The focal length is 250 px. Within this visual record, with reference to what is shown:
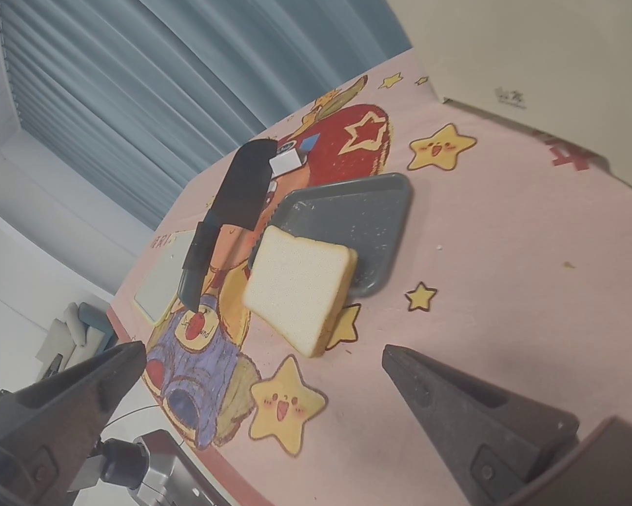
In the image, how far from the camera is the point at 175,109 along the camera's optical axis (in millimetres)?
1170

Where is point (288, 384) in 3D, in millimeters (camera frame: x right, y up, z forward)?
(-17, -94, 171)

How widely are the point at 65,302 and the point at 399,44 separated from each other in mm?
4405

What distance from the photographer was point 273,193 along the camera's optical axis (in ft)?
1.149

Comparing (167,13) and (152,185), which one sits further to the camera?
(152,185)

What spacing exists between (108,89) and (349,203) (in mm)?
1885

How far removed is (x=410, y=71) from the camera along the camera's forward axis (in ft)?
1.016

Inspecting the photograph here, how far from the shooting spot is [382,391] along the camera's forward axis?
0.136m

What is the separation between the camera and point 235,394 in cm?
19.0

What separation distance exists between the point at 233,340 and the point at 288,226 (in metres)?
0.132

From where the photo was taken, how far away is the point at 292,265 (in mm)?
192

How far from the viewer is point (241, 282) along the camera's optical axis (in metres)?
0.276

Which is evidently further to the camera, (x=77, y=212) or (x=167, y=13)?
(x=77, y=212)

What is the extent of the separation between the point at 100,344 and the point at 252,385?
3.615 meters

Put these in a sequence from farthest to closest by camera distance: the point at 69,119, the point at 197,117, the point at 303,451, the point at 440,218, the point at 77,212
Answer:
the point at 77,212, the point at 69,119, the point at 197,117, the point at 440,218, the point at 303,451

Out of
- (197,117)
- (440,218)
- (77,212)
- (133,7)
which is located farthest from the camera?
(77,212)

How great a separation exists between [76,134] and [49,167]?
54.96 inches

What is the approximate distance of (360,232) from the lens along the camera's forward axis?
209 millimetres

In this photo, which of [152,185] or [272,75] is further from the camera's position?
[152,185]

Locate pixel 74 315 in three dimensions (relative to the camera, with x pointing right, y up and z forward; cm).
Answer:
(-297.4, -91.5, 228.7)

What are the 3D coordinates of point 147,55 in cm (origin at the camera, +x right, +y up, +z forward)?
(-80.6, 98.2, 84.5)

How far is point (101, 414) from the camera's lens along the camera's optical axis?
0.056m

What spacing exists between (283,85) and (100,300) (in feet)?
12.341
